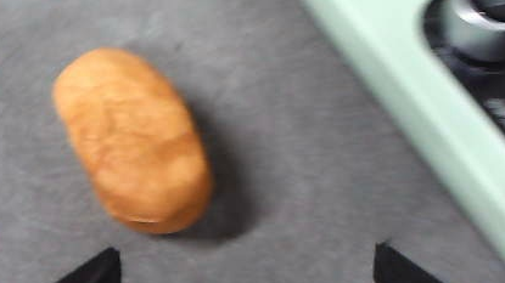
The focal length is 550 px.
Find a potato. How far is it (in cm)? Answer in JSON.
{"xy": [134, 140], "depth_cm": 22.3}
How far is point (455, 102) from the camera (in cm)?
21.0
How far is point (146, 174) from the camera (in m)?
0.216
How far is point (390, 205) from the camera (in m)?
0.250
